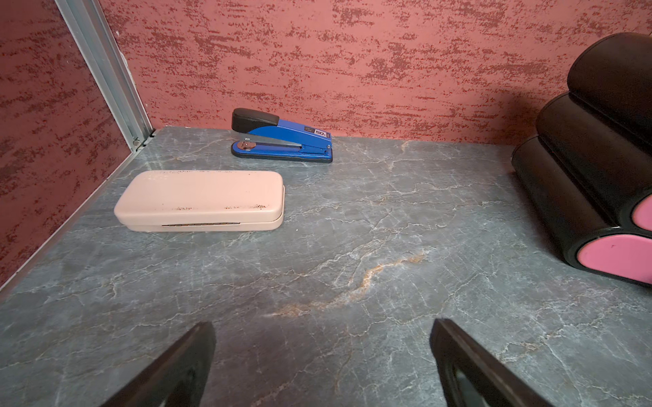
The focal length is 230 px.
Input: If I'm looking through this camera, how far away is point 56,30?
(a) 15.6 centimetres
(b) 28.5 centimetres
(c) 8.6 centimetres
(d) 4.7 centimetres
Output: b
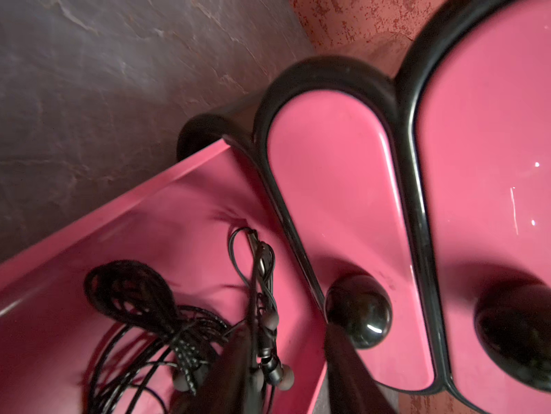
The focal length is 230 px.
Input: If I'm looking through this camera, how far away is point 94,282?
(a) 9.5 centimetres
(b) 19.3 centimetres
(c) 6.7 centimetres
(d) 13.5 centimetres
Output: a
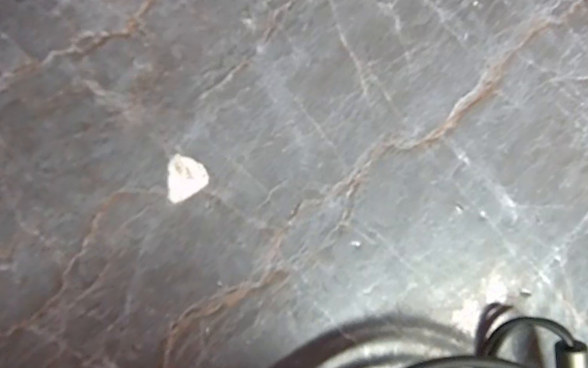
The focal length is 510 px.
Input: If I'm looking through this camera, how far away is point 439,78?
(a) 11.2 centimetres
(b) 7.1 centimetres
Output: a
